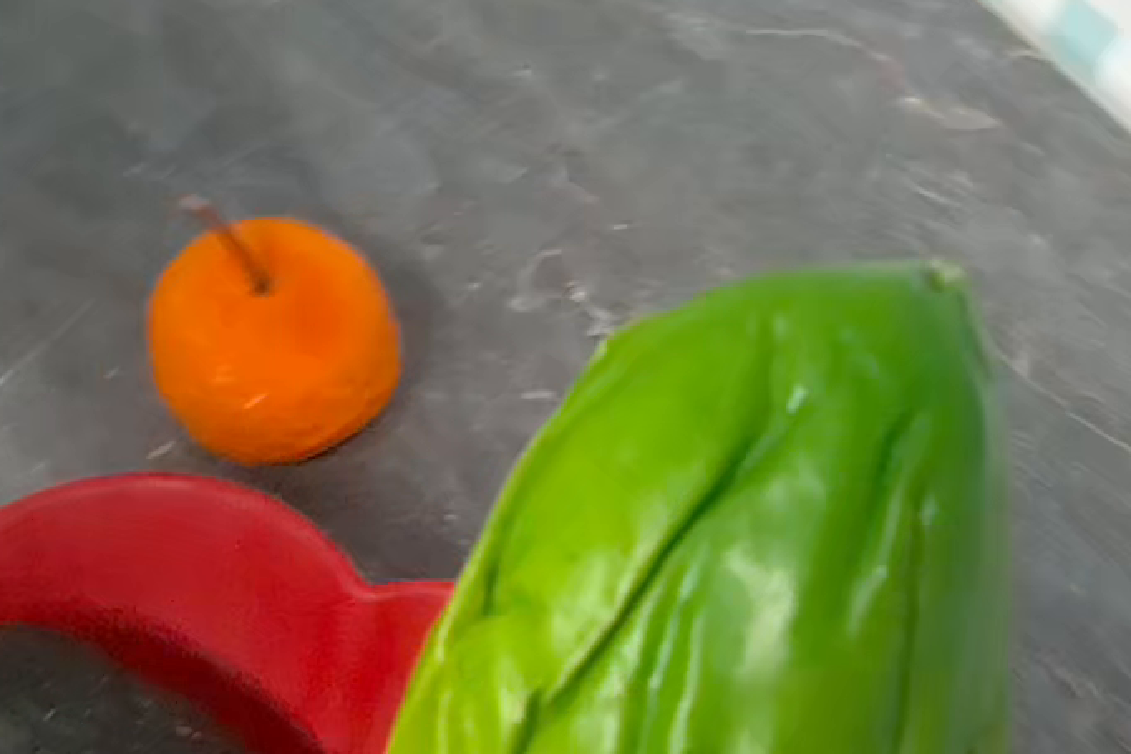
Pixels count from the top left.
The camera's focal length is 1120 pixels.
Operator: If the camera had to face away from the orange ball at column 279, row 355, which way would it rotate, left or right?
[A] right
[B] left
Robot: A
Operator: Could the gripper sweep through the whole right half of the photo and hit the orange ball at column 279, row 355?
[A] yes
[B] no
Robot: B
